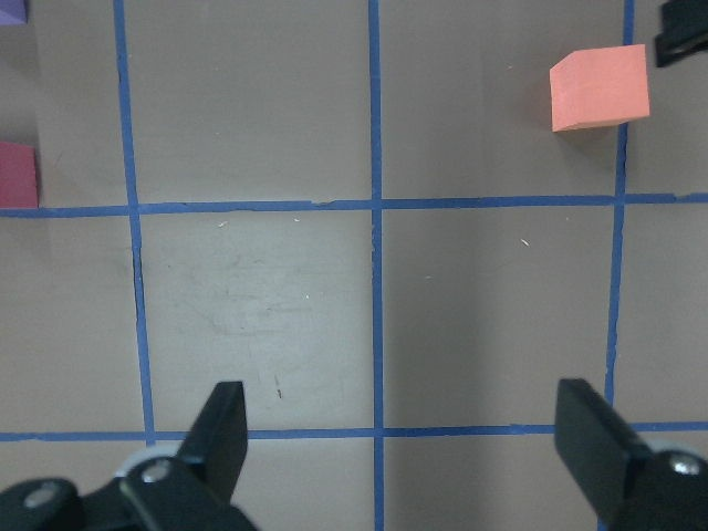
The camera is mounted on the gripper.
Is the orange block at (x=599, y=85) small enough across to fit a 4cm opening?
no
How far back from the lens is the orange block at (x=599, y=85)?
43.7cm
